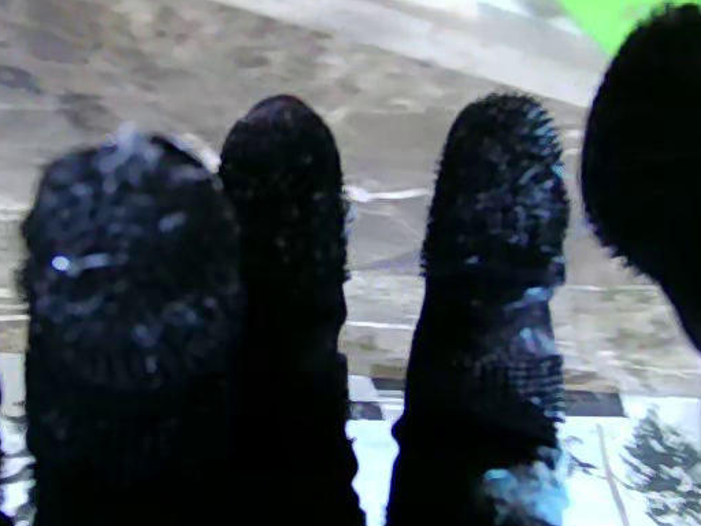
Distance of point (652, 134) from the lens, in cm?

7.8 centimeters

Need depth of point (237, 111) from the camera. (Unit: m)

0.176 meters

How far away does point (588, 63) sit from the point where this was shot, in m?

0.168 meters

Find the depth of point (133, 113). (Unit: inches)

6.8 inches

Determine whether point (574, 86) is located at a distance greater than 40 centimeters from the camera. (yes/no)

no

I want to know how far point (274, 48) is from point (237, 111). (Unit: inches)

0.9 inches

